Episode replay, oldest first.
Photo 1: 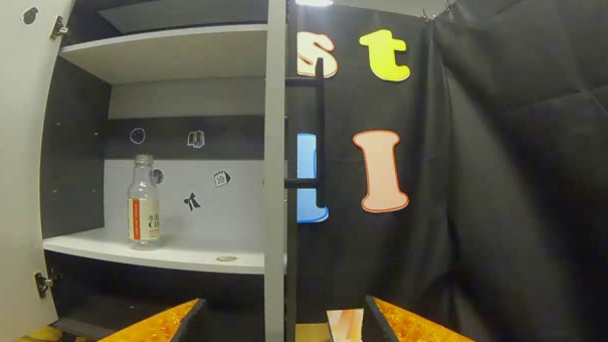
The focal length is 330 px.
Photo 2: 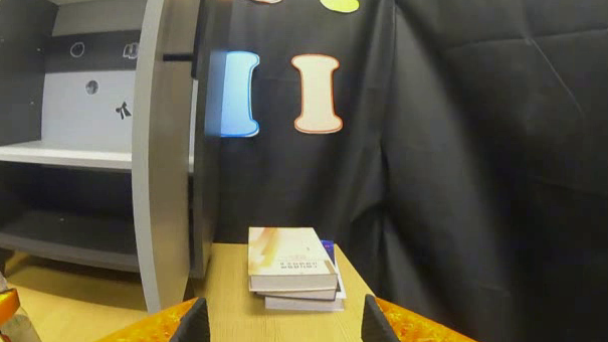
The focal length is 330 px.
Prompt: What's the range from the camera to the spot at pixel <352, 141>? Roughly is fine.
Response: 109 cm

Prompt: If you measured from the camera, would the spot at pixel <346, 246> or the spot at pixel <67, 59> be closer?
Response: the spot at pixel <67, 59>

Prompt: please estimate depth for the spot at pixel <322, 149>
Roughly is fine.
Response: 105 cm

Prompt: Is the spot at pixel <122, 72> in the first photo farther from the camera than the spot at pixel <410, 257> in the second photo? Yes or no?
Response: no

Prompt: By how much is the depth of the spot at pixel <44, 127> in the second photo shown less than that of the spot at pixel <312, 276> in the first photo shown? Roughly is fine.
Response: 28 cm

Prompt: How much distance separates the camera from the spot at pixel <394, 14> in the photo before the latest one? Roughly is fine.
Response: 122 cm

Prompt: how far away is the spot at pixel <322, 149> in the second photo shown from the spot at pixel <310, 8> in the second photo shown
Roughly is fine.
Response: 58 cm

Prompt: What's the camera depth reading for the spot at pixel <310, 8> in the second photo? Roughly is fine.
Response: 101 cm

